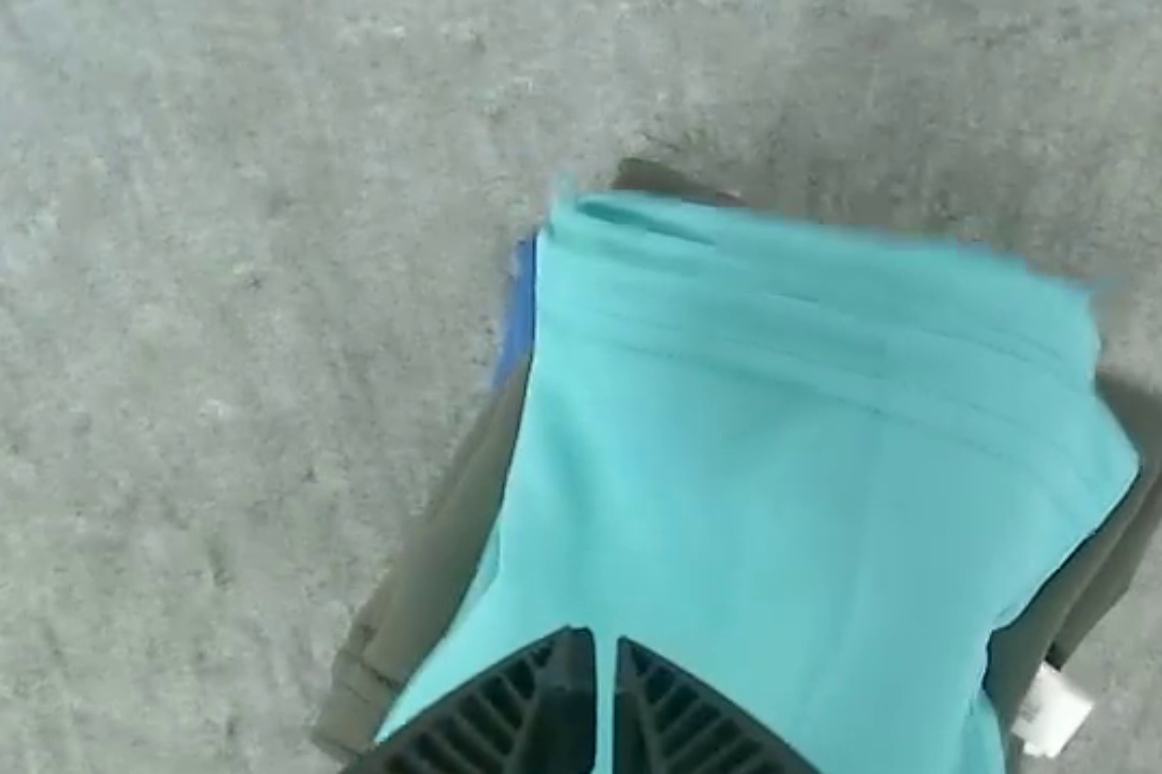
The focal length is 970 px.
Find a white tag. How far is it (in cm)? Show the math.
Location: (1050, 723)
Opposite edges: (1026, 754), (1069, 682)
Size in pixels = sqrt((1069 - 1026)**2 + (754 - 682)**2) = 84 px
Actual size ~ 1.8 cm
Depth = focal length * actual size / size in pixels = 970 * 1.8 / 84 = 20.8 cm
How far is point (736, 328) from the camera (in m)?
0.198
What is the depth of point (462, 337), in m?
0.290
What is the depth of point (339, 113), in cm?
29.2
